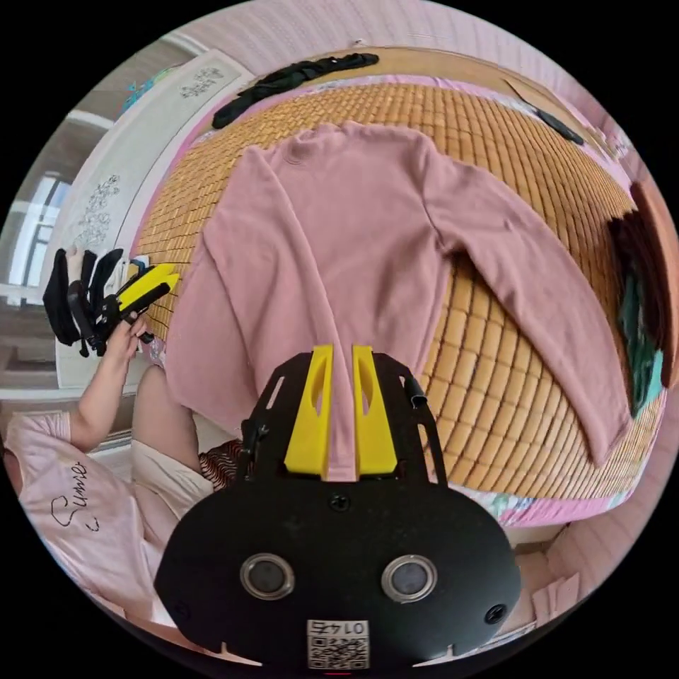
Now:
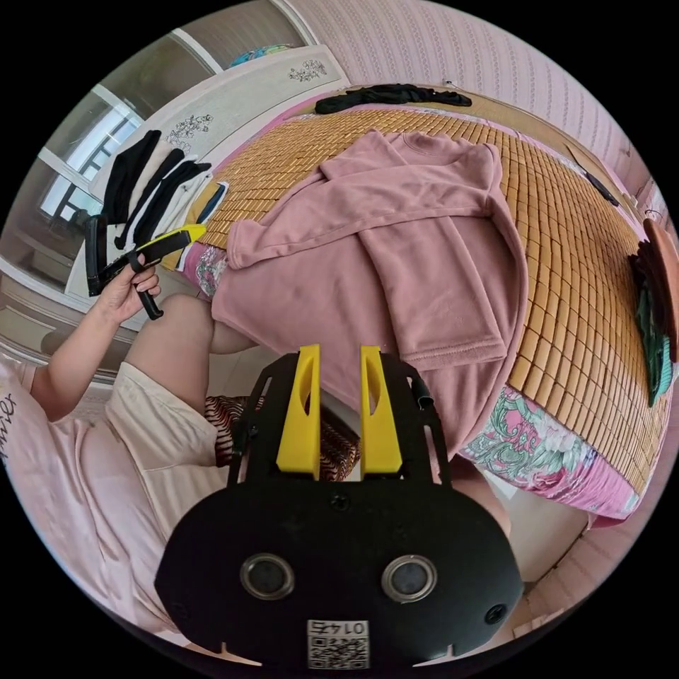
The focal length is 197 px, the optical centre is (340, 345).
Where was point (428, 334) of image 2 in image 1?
hidden
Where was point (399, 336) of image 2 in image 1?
hidden
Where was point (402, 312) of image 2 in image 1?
hidden
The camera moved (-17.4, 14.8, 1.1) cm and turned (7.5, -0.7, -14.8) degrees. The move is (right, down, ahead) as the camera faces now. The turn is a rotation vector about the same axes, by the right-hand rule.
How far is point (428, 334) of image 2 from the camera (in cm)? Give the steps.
Match in image 1: hidden, so can't triangulate
Estimated depth: about 21.8 cm
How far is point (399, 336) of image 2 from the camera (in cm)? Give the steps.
Match in image 1: hidden, so can't triangulate
Estimated depth: about 22.5 cm
